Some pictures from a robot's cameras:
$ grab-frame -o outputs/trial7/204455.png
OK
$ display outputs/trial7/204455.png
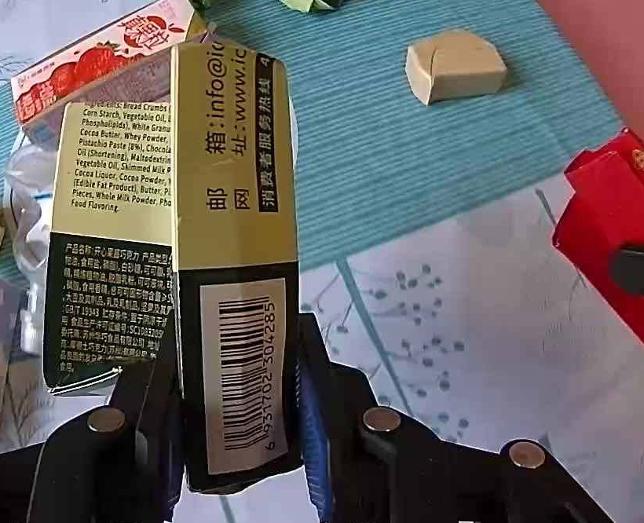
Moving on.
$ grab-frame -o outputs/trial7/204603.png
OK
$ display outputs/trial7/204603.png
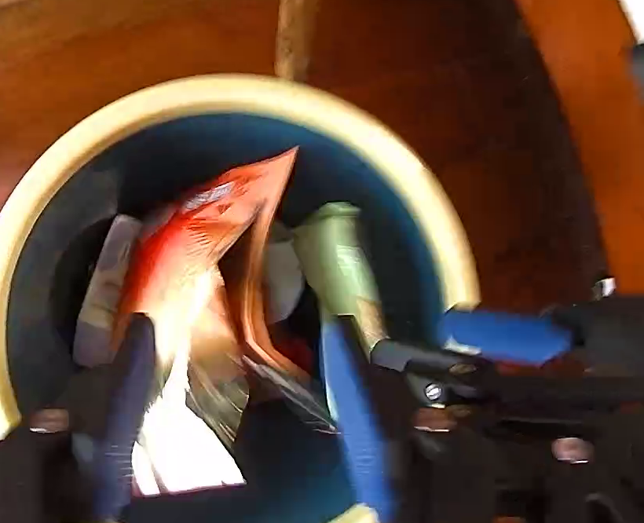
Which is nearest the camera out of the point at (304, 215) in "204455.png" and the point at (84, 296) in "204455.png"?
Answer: the point at (84, 296) in "204455.png"
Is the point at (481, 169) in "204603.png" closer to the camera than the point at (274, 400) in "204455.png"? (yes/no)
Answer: no
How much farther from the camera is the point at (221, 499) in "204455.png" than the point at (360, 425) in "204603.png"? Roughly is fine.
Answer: 5 in
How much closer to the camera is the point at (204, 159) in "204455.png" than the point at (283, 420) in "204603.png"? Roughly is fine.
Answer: 10 in
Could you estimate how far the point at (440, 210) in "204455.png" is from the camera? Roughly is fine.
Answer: 10 in
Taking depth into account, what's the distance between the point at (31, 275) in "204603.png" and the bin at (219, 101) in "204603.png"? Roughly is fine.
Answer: 5 in
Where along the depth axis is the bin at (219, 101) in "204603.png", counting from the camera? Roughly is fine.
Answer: 8 in
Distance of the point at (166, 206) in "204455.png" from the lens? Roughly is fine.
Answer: 5 in
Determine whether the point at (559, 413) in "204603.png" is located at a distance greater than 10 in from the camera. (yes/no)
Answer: no
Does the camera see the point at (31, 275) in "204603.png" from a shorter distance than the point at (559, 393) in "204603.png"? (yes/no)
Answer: no
